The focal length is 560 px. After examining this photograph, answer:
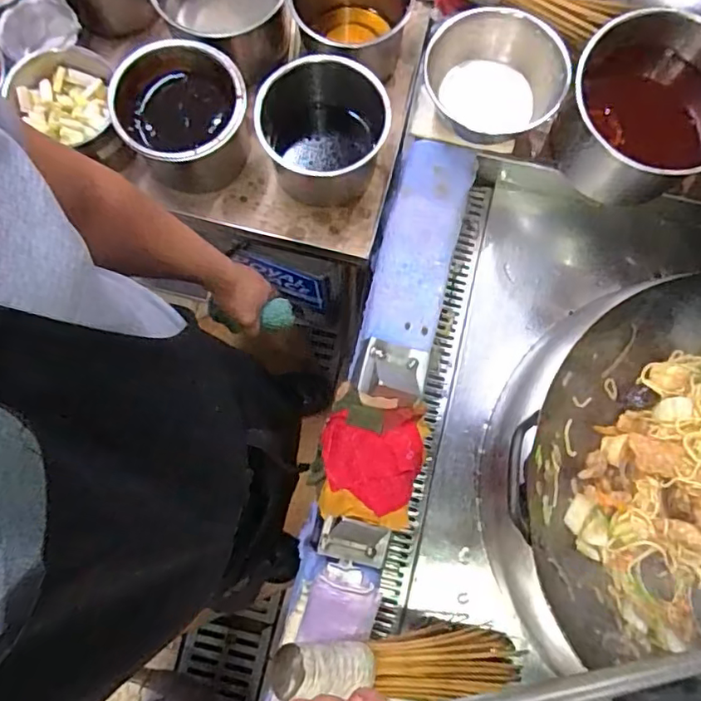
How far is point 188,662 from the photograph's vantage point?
1.301 metres

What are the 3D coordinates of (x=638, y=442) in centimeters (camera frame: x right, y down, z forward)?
(29.6, 9.4, 57.6)

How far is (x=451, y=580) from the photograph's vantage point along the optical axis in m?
0.693

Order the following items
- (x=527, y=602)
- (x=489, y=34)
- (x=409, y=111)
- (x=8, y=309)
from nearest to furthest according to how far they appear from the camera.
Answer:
(x=8, y=309) < (x=527, y=602) < (x=489, y=34) < (x=409, y=111)

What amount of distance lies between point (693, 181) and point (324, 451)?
55.7 centimetres

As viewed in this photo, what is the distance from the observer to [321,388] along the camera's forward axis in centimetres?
144.5

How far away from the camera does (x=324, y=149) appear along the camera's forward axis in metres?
0.760

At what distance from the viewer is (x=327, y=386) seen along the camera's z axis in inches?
56.43

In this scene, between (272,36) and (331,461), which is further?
(272,36)

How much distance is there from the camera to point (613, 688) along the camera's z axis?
16.91 inches

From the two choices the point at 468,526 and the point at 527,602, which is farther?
the point at 468,526

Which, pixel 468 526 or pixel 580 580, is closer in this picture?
pixel 580 580

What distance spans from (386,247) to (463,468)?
0.298 m

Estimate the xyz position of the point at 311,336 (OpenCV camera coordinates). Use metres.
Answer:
(-0.100, -0.035, 1.422)

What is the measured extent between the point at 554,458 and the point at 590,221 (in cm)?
38.7

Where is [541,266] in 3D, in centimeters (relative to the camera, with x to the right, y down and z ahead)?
(26.3, -11.6, 77.3)

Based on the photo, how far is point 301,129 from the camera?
78.0 cm

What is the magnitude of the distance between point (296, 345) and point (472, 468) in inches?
30.37

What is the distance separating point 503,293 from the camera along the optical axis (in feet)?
2.492

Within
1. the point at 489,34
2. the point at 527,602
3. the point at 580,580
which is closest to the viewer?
the point at 580,580

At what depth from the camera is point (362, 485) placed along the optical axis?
63.5cm

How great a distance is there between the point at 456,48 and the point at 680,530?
624mm

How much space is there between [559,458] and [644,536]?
0.390ft
